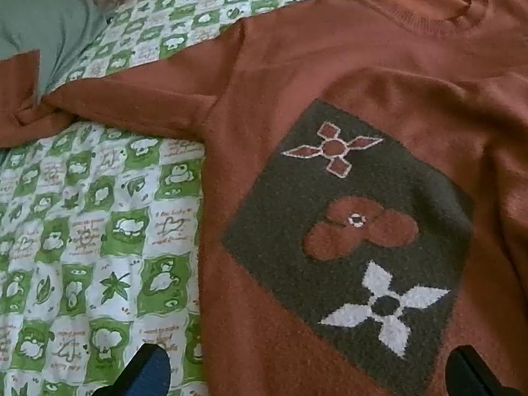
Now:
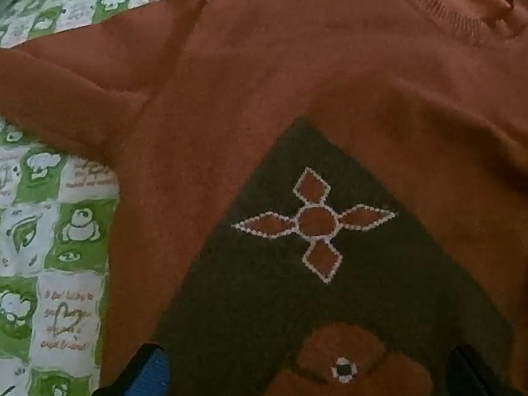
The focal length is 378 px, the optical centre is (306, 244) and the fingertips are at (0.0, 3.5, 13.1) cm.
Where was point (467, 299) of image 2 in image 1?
[439, 183]
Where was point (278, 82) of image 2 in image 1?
[300, 80]
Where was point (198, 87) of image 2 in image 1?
[248, 88]
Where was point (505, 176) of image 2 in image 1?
[461, 112]
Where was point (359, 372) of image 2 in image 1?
[367, 220]
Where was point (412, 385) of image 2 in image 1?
[403, 227]
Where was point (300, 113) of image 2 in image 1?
[316, 95]
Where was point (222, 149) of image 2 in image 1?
[270, 118]
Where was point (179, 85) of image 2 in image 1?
[235, 89]
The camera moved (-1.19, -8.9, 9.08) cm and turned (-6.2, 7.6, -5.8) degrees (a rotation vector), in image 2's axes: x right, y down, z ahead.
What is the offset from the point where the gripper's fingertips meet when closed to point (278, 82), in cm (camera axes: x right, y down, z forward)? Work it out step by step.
Match in image 1: (300, 80)
Lens distortion: too large to triangulate
Estimated depth: about 20.2 cm
Right of the camera: about -1.6 cm
Down from the camera: about -9.3 cm
From the fingertips = (right, down, depth) - fingertips = (-1.6, -9.3, 20.2) - (0.0, 3.5, 13.1) = (-1.6, -12.8, 7.1) cm
If I closed now, would that point be between the fingertips? no
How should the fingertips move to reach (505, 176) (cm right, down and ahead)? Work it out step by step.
Match in image 1: (461, 112)
Lens distortion: too large to triangulate
Estimated depth: about 18.6 cm
Right of the camera: about 11.0 cm
Down from the camera: about -3.8 cm
From the fingertips = (right, down, depth) - fingertips = (11.0, -3.8, 18.6) - (0.0, 3.5, 13.1) = (11.0, -7.3, 5.5) cm
If I closed now, would that point be between the fingertips? no
